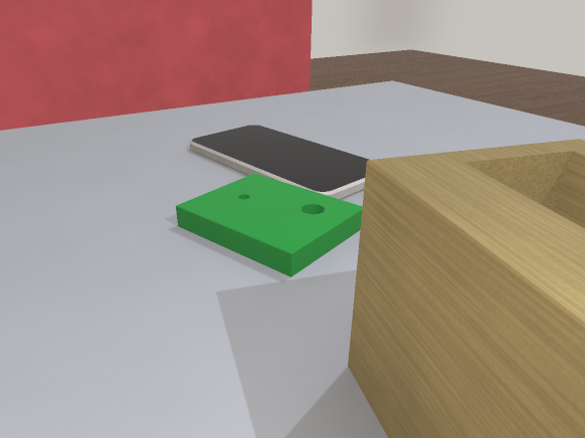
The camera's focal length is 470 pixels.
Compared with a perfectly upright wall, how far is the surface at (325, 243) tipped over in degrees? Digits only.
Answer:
0
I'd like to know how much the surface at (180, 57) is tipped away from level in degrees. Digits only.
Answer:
90
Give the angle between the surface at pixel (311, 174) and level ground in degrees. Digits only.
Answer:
0
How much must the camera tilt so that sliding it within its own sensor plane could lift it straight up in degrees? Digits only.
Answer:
26
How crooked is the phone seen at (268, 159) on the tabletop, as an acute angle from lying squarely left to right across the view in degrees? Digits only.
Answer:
47
